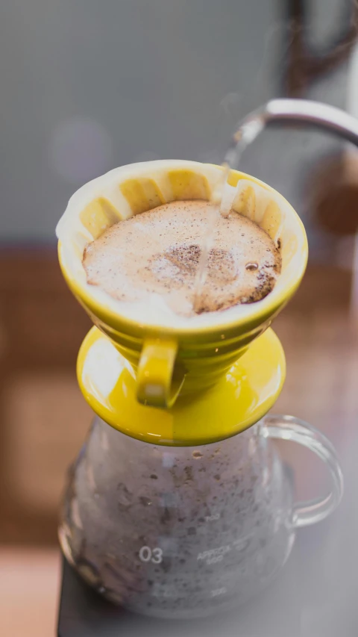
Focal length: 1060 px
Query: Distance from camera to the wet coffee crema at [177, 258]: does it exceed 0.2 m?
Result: Yes.
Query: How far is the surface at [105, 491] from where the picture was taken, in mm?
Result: 563 mm or so.
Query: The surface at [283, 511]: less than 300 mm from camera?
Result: No.
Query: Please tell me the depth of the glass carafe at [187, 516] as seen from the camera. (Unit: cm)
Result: Roughly 54.7 cm from the viewpoint.
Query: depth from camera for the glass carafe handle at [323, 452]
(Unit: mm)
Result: Approximately 568 mm.
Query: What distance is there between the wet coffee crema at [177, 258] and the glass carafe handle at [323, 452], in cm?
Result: 14.1 cm
